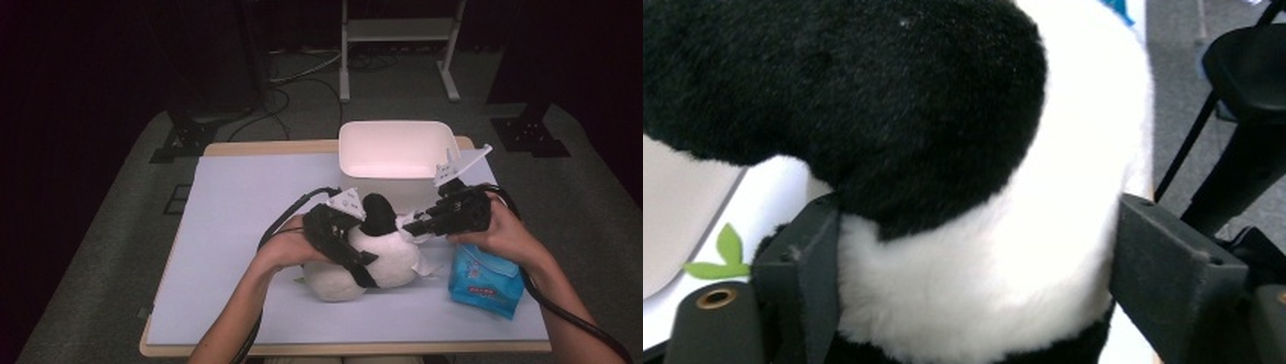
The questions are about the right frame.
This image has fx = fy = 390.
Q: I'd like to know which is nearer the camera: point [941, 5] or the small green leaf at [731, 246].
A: point [941, 5]
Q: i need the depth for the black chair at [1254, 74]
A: approximately 31.6 cm
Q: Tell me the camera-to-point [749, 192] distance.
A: approximately 26.0 cm
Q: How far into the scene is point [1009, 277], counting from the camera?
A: approximately 8.3 cm
